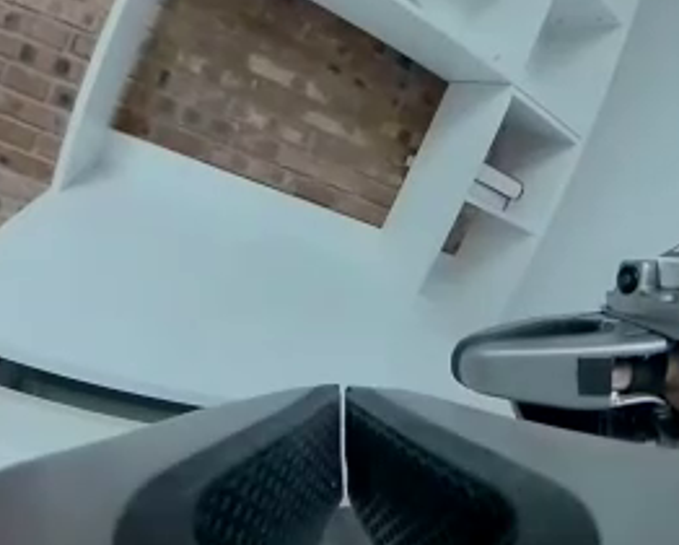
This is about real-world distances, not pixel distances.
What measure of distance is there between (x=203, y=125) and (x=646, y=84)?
134.7 centimetres

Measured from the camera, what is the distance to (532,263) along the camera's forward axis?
1288mm

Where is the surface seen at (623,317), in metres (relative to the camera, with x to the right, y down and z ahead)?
(0.168, 0.033, 0.207)

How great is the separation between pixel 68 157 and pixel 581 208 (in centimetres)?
137.1

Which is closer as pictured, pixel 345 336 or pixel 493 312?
pixel 345 336

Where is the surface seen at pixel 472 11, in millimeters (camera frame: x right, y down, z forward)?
(342, -643, 812)

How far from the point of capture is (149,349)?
35.3 centimetres

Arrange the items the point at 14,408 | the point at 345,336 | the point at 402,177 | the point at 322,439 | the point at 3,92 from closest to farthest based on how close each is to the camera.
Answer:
the point at 322,439
the point at 14,408
the point at 345,336
the point at 3,92
the point at 402,177

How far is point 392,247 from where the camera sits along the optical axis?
95.3 cm

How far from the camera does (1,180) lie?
2.389 feet

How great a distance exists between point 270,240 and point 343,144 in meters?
0.333

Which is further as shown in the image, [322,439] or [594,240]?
[594,240]

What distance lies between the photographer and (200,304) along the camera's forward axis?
468 mm

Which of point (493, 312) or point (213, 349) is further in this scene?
point (493, 312)

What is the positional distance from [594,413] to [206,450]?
19.2 cm

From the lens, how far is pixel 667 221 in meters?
0.914

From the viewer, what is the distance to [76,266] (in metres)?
0.403

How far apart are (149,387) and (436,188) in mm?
721

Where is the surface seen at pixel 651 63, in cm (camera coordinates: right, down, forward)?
(103.0, -63.3, 94.9)

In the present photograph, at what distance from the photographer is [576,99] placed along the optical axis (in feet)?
2.763

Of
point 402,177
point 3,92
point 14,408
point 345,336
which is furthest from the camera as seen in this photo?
point 402,177

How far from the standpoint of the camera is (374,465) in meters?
0.103

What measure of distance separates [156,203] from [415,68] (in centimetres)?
72.1
